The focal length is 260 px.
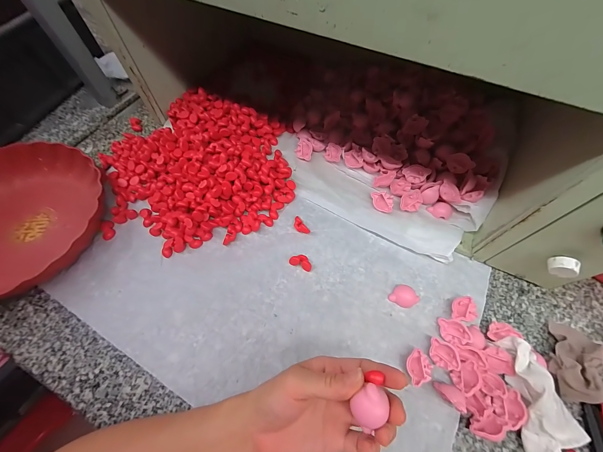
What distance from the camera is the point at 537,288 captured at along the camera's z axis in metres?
0.353

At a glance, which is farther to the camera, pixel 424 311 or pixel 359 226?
pixel 359 226

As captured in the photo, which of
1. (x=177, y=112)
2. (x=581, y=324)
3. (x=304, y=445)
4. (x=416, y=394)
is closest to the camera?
(x=304, y=445)

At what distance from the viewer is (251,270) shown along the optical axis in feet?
1.162

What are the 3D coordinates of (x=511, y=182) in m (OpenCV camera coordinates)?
(0.285, -0.059, 0.351)

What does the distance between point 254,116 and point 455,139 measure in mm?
324

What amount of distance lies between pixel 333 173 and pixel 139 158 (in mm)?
311

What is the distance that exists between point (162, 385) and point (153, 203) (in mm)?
243

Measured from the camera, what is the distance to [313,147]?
1.388ft

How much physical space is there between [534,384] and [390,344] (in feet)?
0.467

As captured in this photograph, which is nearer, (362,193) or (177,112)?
(362,193)

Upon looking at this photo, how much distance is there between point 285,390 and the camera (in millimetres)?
207

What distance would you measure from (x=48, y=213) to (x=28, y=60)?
0.927ft

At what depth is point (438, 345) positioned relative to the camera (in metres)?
0.305

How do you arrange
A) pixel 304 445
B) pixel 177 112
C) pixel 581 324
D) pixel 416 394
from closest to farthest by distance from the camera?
pixel 304 445, pixel 416 394, pixel 581 324, pixel 177 112

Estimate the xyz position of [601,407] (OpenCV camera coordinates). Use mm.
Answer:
(327, 198, 282)

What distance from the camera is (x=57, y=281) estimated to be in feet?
1.126

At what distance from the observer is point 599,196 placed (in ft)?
0.730

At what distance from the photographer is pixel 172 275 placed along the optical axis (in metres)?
0.351

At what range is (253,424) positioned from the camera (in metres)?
0.213

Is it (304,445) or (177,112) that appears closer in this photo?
(304,445)

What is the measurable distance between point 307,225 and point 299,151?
0.421 feet

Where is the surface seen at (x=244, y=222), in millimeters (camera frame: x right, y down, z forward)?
(-85, -5, 384)
